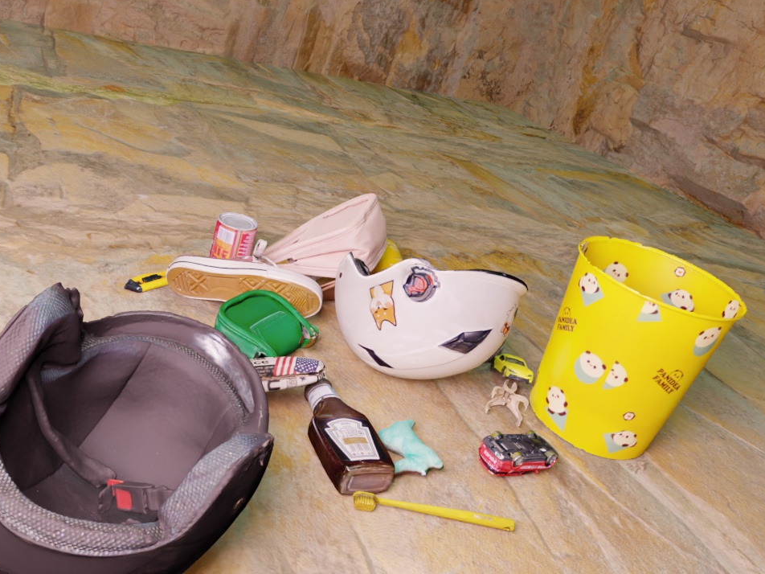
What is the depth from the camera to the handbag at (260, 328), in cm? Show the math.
Edges: (214, 327), (317, 328)
Real size across the view ≈ 14.1 cm
Apparent size = √((317 - 214)² + (328 - 327)²) = 103 px
Focal length ≈ 740 px
Distance = focal length · real size / apparent size = 740 · 14.1 / 103 = 101.3 cm
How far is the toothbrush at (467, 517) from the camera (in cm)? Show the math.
Edges: (352, 498), (515, 529)
Real size across the view ≈ 18.5 cm
Apparent size = √((515 - 352)² + (529 - 498)²) = 166 px
Distance = focal length · real size / apparent size = 740 · 18.5 / 166 = 82.5 cm
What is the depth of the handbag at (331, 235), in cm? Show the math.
Edges: (262, 257), (381, 209)
Real size across the view ≈ 21.4 cm
Apparent size = √((381 - 262)² + (257 - 209)²) = 128 px
Distance = focal length · real size / apparent size = 740 · 21.4 / 128 = 123.7 cm
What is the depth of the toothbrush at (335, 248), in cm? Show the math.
Edges: (293, 262), (386, 245)
Real size across the view ≈ 16.5 cm
Apparent size = √((386 - 293)² + (262 - 245)²) = 95 px
Distance = focal length · real size / apparent size = 740 · 16.5 / 95 = 128.5 cm
